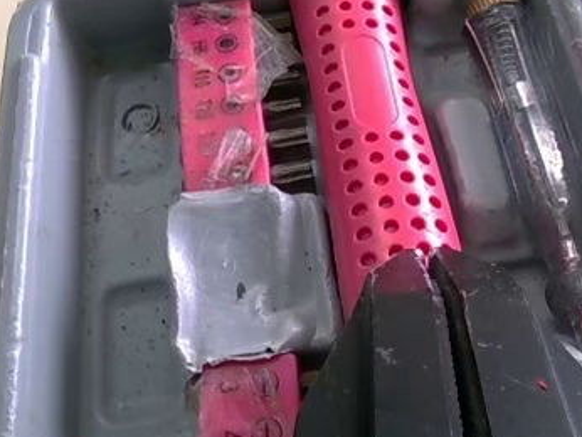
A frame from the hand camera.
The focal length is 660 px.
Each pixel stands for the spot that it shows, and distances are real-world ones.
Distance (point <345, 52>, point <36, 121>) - 6.2 cm
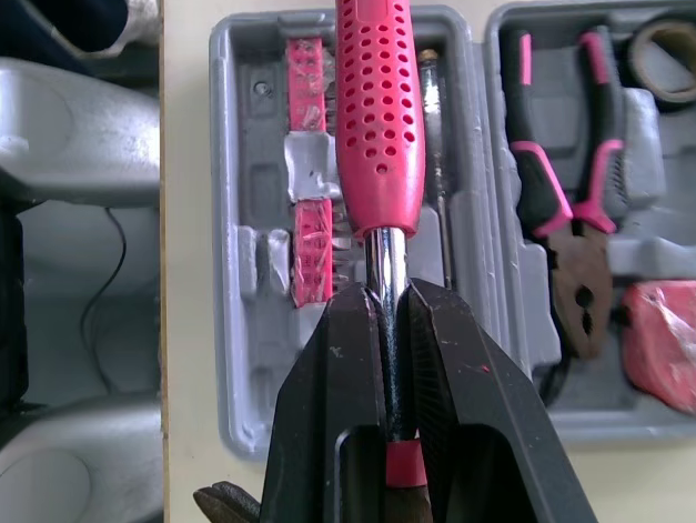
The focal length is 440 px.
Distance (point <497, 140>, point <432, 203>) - 4.1 cm
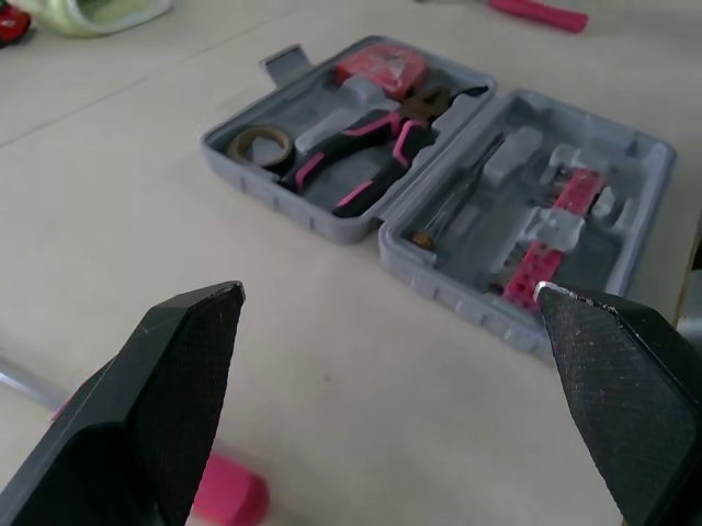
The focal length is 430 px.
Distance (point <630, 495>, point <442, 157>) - 22.3 cm
